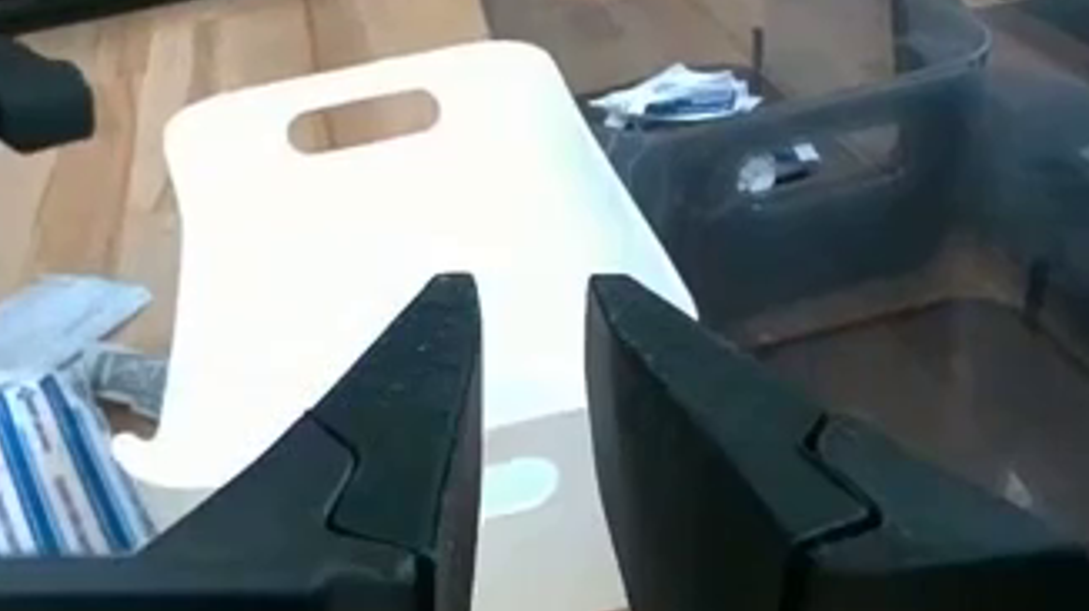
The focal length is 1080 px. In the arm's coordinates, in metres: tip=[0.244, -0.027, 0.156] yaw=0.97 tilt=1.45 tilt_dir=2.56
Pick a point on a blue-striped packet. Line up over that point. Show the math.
Blue-striped packet: at (25, 482)
Where the gripper would land: below the image
Gap right in the image ~ -0.173 m
Gap up in the image ~ 0.158 m
Image right, in the arm's axes = (cos(yaw), sin(yaw)) = (cos(0.97), sin(0.97)) = (0.565, 0.825)
Image up, in the arm's axes = (-sin(yaw), cos(yaw)) = (-0.825, 0.565)
Move = gap right * image right + gap up * image up = -0.173 * (0.565, 0.825) + 0.158 * (-0.825, 0.565) = (-0.228, -0.053) m
New position = tip + move = (0.244, -0.027) + (-0.228, -0.053) = (0.016, -0.080) m
Length of the move = sqrt((-0.228)**2 + (-0.053)**2) = 0.234 m
Already lined up (within 0.02 m)? 0.234 >= 0.02, so no
